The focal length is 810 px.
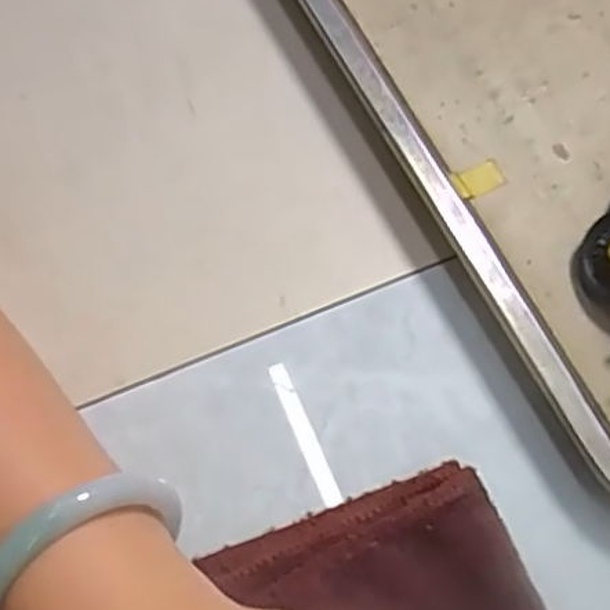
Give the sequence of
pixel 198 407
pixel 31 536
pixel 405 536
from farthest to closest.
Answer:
pixel 198 407
pixel 405 536
pixel 31 536

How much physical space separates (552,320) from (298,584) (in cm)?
13.9

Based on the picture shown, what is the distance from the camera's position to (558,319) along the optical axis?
1.026 ft

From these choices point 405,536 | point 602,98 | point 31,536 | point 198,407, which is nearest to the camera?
point 31,536

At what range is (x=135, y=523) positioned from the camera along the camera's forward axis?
232 millimetres

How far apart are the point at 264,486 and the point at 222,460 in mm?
18

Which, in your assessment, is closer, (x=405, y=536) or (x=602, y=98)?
(x=405, y=536)

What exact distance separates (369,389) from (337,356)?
0.017 meters

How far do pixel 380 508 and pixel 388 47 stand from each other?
0.642ft

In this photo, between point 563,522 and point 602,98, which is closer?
point 563,522

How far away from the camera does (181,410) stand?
0.984 ft

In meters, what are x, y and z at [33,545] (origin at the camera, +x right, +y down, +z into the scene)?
(-0.072, 0.064, 0.213)

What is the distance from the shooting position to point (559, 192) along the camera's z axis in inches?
12.87

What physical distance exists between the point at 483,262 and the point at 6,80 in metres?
0.221

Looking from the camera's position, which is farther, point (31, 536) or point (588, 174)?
point (588, 174)

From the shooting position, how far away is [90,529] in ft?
0.721

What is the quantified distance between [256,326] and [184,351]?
0.029m

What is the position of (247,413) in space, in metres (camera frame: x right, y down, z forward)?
(-0.021, 0.041, 0.300)

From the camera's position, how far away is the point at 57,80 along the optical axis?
0.358 meters

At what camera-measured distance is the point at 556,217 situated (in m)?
0.324

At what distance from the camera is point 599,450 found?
0.911 feet

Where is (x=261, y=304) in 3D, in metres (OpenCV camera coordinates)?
(-0.017, 0.000, 0.313)

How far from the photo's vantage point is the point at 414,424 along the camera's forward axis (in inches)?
11.79
